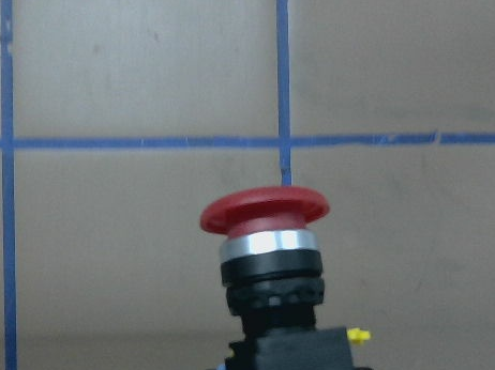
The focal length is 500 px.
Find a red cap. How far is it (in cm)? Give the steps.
Position in the image: (268, 209)
Edges: (200, 219), (326, 201)
Span in pixels = √((326 - 200)² + (219 - 201)²) = 127 px
Actual span ≈ 4.1 cm
Distance = focal length · actual span / span in pixels = 500 · 4.1 / 127 = 16.1 cm
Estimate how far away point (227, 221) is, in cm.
15.8
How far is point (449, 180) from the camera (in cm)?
43.1
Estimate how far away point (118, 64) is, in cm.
43.0
